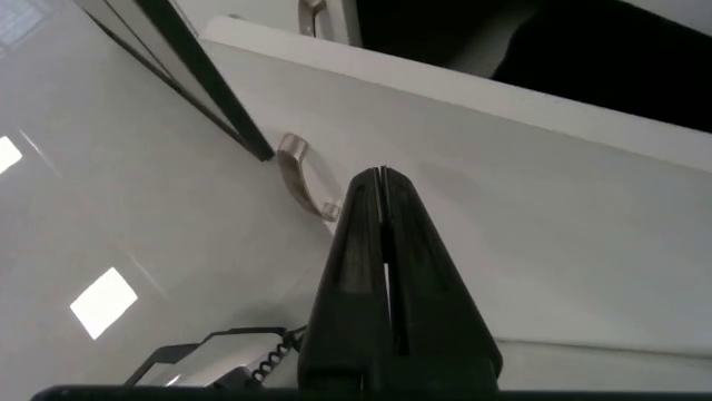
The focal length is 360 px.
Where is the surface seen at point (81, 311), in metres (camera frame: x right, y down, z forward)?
(-0.804, 0.329, 1.064)

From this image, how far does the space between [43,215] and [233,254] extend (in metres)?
0.708

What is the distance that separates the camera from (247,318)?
3.178ft

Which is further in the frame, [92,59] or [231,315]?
[92,59]

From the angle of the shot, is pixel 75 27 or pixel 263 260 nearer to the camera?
pixel 263 260

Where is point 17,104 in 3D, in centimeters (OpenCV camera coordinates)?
(-127.3, -36.1, 136.4)

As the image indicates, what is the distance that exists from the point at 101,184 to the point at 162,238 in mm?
322

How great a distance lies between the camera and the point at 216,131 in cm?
115.7

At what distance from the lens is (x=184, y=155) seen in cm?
115.5

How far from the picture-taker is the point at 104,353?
1.013 meters

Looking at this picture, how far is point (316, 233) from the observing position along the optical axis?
1000 mm

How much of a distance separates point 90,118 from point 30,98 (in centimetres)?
31.4

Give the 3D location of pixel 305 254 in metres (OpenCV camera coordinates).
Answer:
(-0.134, 0.148, 0.990)

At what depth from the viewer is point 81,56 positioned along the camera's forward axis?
1.370 meters

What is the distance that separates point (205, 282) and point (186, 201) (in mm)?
261

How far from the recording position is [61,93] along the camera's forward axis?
4.378 feet

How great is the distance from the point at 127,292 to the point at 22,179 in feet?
2.061

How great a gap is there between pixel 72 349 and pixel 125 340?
0.171 metres

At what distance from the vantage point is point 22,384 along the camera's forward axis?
1032mm

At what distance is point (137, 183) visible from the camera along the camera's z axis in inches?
45.53
